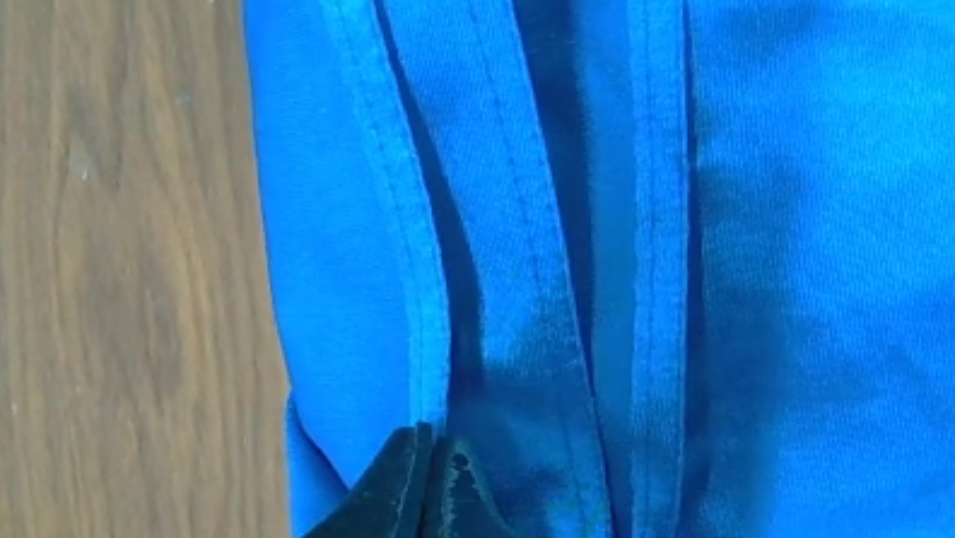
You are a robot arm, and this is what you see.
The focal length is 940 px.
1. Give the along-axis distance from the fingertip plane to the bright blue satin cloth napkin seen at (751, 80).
4.2 cm
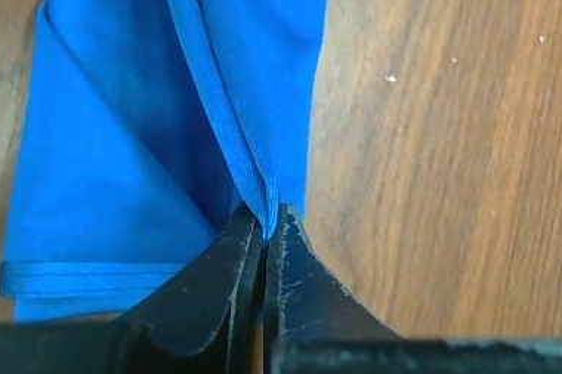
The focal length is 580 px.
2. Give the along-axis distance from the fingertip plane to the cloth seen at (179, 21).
5.8 cm
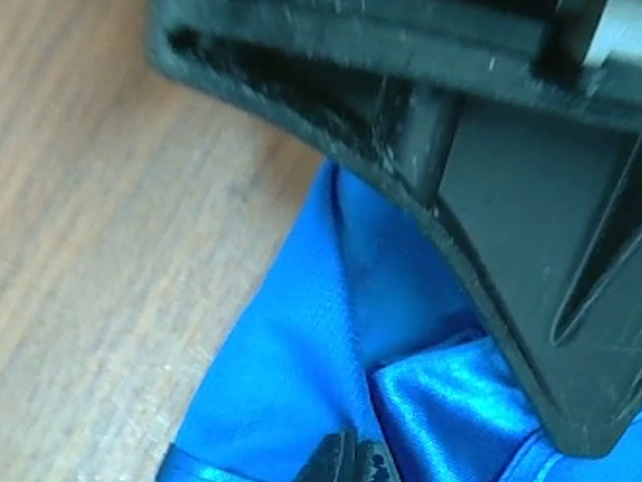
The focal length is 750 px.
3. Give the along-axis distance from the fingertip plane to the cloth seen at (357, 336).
2.7 cm
